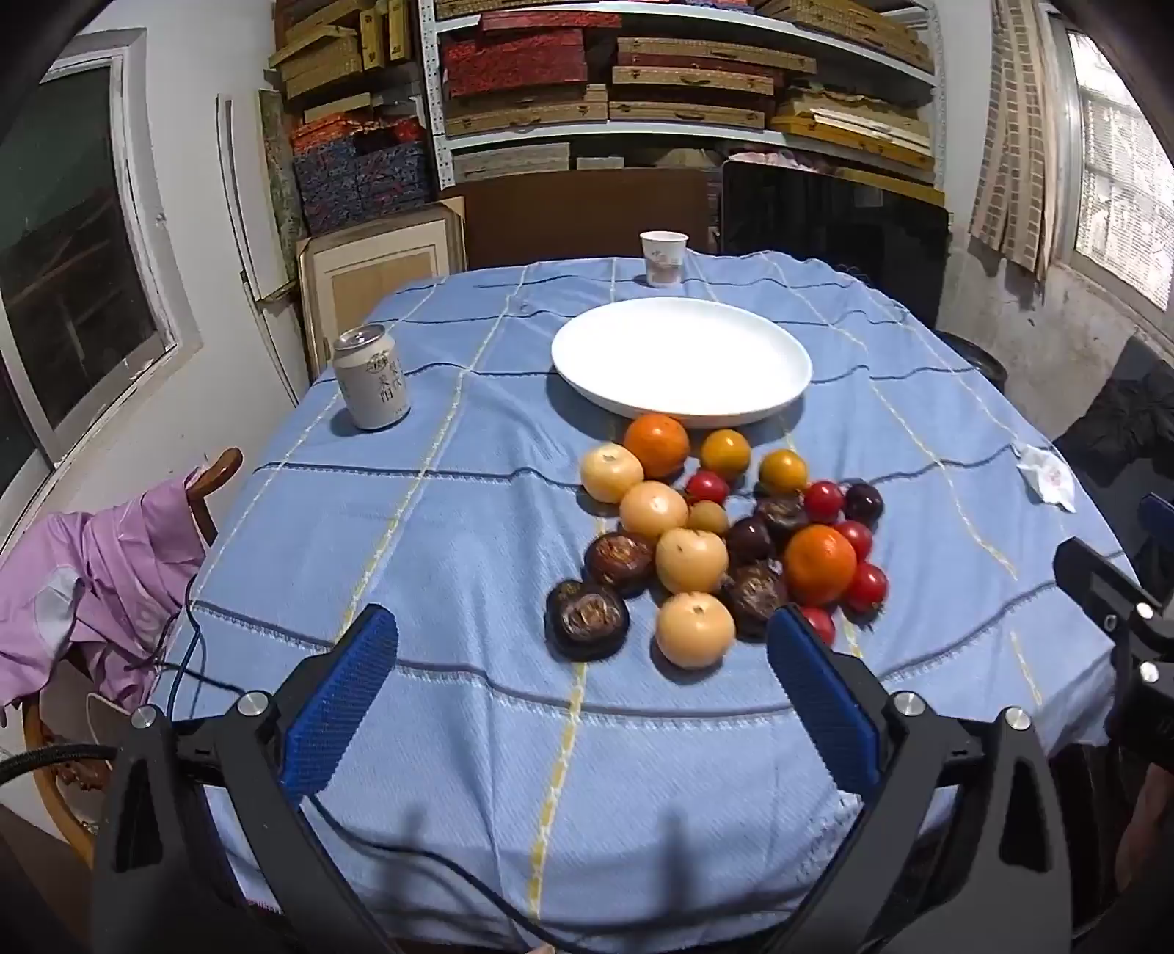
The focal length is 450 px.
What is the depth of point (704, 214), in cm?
129.3
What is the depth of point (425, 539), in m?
0.298
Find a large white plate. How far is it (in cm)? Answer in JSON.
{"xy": [698, 362], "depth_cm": 45.0}
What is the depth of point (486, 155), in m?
1.203
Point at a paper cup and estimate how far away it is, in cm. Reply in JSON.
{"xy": [662, 246], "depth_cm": 60.3}
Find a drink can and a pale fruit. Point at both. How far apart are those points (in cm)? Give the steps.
Drink can: pixel (368, 372), depth ≈ 36.7 cm
Pale fruit: pixel (690, 558), depth ≈ 23.6 cm
Difference in the image plane ≈ 28.7 cm
Depth difference = 36.7 - 23.6 = 13.1 cm
Total distance = √(difference in the image plane² + depth difference²) = √(28.7² + 13.1²) = 31.5 cm
